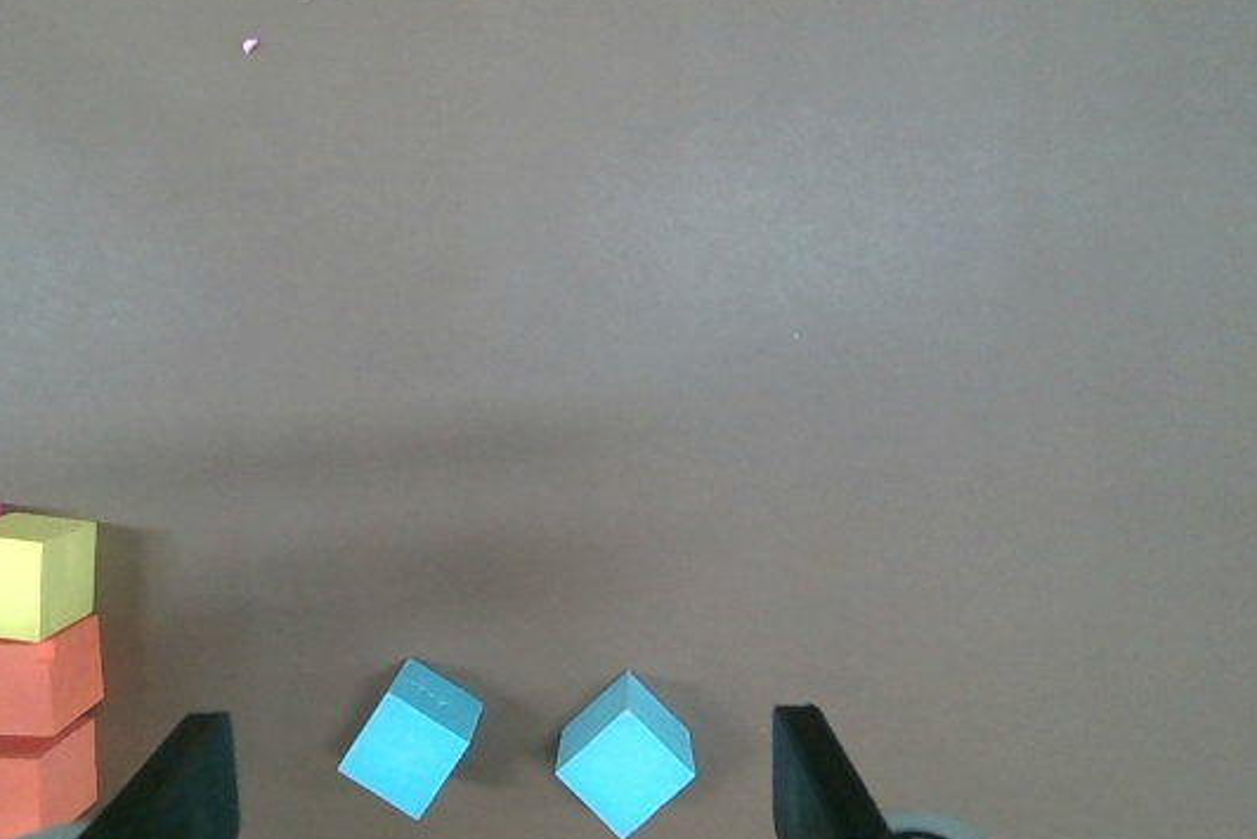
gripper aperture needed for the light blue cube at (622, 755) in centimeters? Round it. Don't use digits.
eight centimetres

